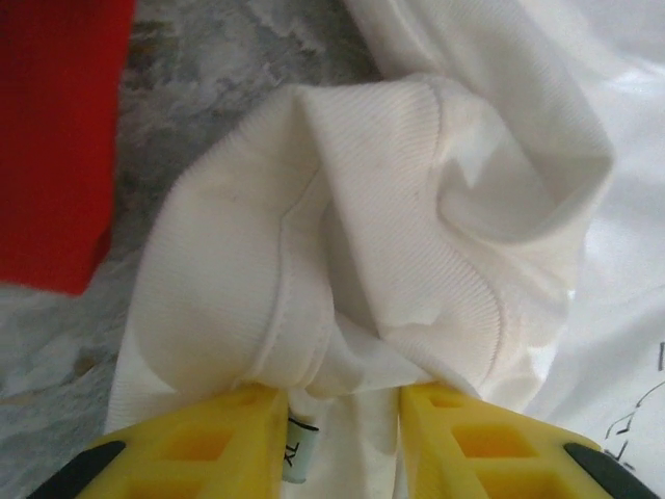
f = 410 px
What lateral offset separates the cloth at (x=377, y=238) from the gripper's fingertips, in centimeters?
0.6 cm to the right
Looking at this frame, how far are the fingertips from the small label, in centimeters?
1.2 cm
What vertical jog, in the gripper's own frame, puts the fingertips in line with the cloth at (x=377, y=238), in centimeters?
4.1 cm up
